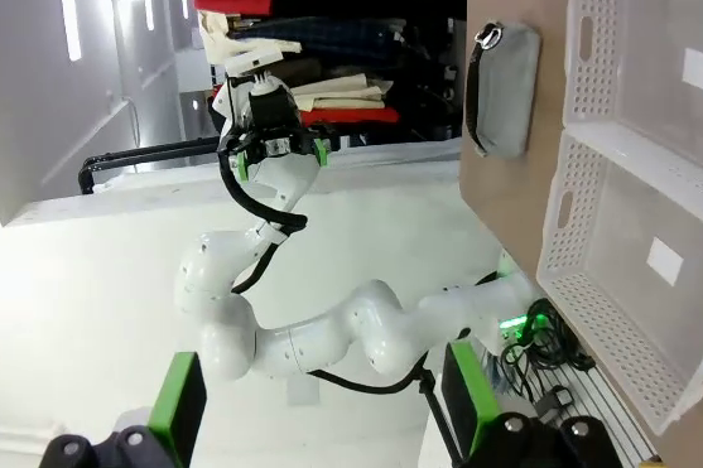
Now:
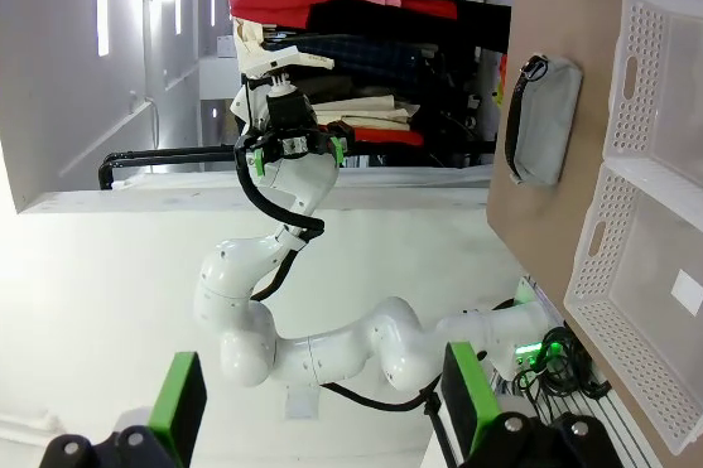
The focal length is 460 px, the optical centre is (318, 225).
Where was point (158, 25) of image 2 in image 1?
[129, 24]
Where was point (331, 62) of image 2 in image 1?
[298, 45]
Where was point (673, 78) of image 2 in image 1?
[633, 36]
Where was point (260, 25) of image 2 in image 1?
[224, 15]
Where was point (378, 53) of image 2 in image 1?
[344, 33]
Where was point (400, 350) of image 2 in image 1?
[381, 333]
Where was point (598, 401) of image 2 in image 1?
[587, 373]
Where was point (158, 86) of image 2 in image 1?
[134, 84]
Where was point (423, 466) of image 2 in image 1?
[424, 445]
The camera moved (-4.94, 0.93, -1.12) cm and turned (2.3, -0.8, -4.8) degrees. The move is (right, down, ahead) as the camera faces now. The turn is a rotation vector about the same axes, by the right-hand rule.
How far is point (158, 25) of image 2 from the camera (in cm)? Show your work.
Same point in image 1: (129, 24)
Lens distortion: too large to triangulate
Estimated depth: about 397.0 cm
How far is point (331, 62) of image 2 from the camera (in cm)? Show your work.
Same point in image 1: (298, 45)
Lens distortion: too large to triangulate
Estimated depth: about 169.3 cm
